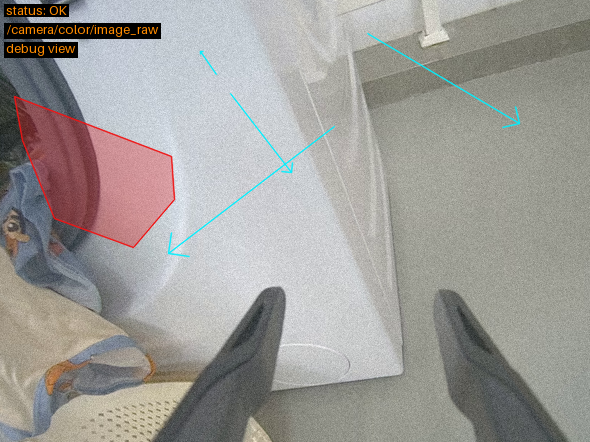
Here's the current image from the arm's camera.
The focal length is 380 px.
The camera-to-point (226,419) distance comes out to 6.6 cm.
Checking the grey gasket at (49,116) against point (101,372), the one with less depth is the grey gasket at (49,116).
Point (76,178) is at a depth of 27.0 cm.
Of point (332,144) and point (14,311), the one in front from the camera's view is point (332,144).
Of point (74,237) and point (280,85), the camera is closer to point (280,85).
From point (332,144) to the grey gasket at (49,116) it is 17.1 cm.
